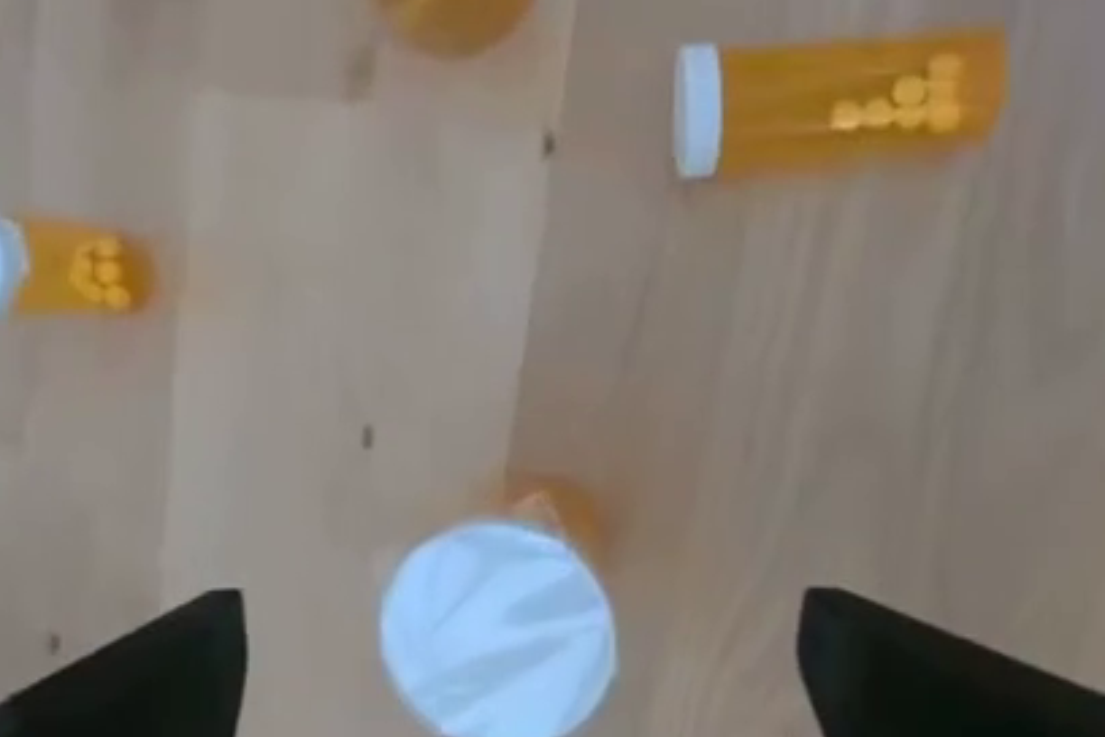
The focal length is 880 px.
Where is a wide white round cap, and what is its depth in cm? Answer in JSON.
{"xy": [697, 107], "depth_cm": 17.8}
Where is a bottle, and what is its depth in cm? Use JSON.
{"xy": [794, 107], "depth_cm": 18.3}
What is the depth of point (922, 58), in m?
0.19
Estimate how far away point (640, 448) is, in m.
0.22
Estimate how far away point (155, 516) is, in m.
0.24
